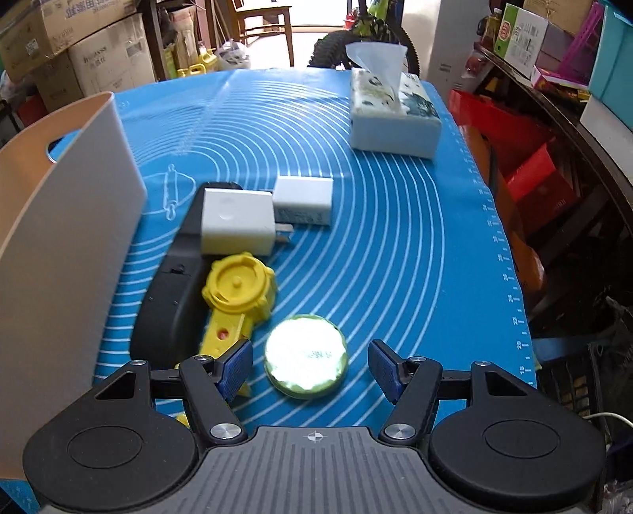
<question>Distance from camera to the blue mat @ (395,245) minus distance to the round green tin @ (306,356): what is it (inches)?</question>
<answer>About 2.6 inches.</answer>
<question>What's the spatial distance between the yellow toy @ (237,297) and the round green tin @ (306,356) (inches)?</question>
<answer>About 2.2 inches.</answer>
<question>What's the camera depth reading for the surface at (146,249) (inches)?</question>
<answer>About 8.7 inches.</answer>
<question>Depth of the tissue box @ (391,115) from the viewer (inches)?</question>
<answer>About 9.4 inches.</answer>
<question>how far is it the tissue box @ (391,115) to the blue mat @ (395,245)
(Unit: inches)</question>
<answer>About 5.1 inches.</answer>
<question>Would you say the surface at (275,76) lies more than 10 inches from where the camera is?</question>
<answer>Yes.</answer>
